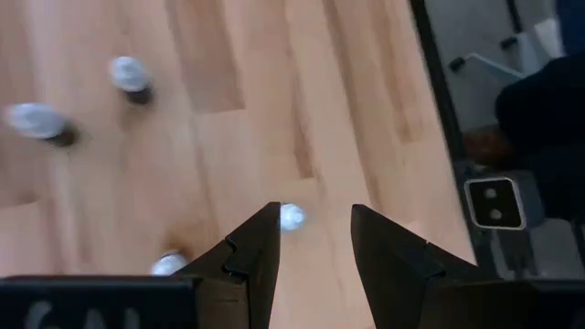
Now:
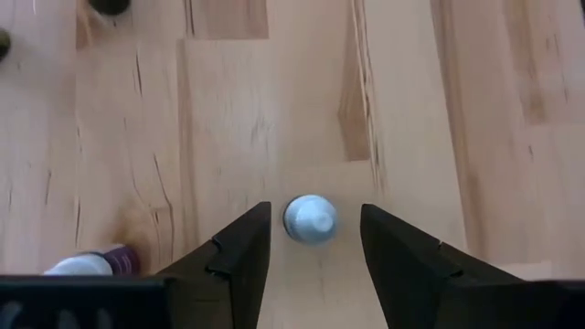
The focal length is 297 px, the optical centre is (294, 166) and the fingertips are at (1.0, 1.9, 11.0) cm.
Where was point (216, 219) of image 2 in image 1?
[230, 226]
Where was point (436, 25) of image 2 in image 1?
[344, 87]
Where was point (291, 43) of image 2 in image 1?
[259, 110]
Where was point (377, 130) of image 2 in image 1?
[316, 158]
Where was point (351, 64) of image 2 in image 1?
[296, 118]
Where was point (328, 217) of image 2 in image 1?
[298, 216]
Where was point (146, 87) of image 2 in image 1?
[173, 149]
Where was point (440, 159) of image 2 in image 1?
[354, 171]
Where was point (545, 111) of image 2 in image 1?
[410, 134]
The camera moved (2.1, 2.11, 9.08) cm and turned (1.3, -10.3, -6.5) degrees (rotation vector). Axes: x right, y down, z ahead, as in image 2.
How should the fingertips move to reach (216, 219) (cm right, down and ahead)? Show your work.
Same point in image 1: (230, 226)
Lens distortion: small
With the camera's turn undone = (230, 226) rotated by (-1.3, 10.3, 6.5) degrees = (277, 227)
Disparity in x = 277 - 216 = 61 px
Pixels from centre = 277 - 294 = -17 px
Depth = (focal length · move right - pixels from centre · move ahead) / disparity = (297 · 2.1 - (-17) · 9.08) / 61 = (623.7 - (-154.36)) / 61 = 778.06 / 61 = 12.8 cm
Right of the camera = (x - centre x) · depth / focal length = (216 - 294) · 12.8 / 297 = -3.4 cm
Down from the camera = (y - centre y) · depth / focal length = (219 - 166) · 12.8 / 297 = 2.3 cm
From the fingertips = (right, down, depth) - fingertips = (-3.4, 2.3, 12.8) - (1.0, 1.9, 11.0) = (-4.4, 0.4, 1.8) cm
Between the fingers? no
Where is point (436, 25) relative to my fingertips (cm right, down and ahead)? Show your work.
Same point in image 1: (344, 87)
Lens distortion: small
With the camera's turn undone = (344, 87) rotated by (-1.3, 10.3, 6.5) degrees = (410, 100)
Disparity in y = 100 - 25 = 75 px
Pixels from centre = 100 - 166 = -66 px
Depth = (focal length · move down - pixels from centre · move ahead) / disparity = (297 · 2.11 - (-66) · 9.08) / 75 = (626.67 - (-599.28)) / 75 = 1225.95 / 75 = 16.3 cm
Right of the camera = (x - centre x) · depth / focal length = (436 - 294) · 16.3 / 297 = 7.8 cm
Down from the camera = (y - centre y) · depth / focal length = (25 - 166) · 16.3 / 297 = -7.7 cm
From the fingertips = (right, down, depth) - fingertips = (7.8, -7.7, 16.3) - (1.0, 1.9, 11.0) = (6.8, -9.6, 5.3) cm
Between the fingers? no
